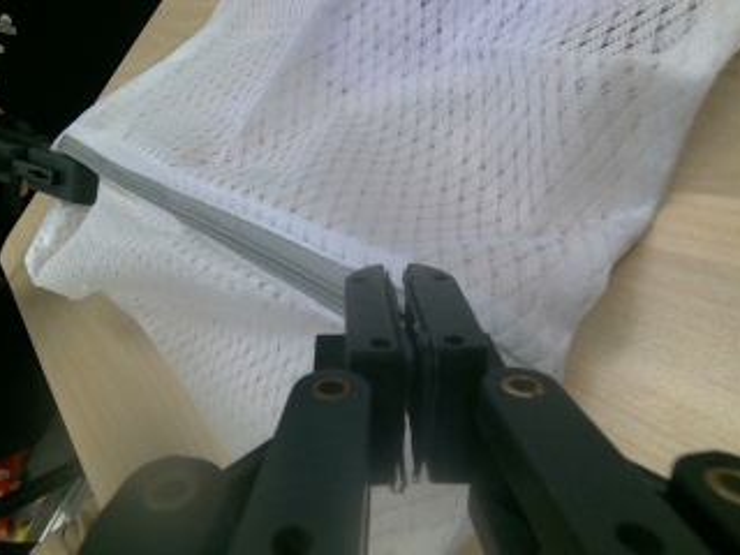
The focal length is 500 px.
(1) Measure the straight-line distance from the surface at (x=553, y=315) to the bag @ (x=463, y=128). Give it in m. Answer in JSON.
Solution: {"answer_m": 0.078}
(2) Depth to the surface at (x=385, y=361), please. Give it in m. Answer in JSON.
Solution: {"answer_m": 0.077}
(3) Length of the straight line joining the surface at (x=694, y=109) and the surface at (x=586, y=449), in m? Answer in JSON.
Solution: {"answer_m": 0.124}
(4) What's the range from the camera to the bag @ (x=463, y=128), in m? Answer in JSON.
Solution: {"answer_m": 0.173}
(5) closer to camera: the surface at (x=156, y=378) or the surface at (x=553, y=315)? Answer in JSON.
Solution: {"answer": "surface at (x=553, y=315)"}
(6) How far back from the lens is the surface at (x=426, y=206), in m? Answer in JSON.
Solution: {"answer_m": 0.169}
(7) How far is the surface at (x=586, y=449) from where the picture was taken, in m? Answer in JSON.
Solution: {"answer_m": 0.057}
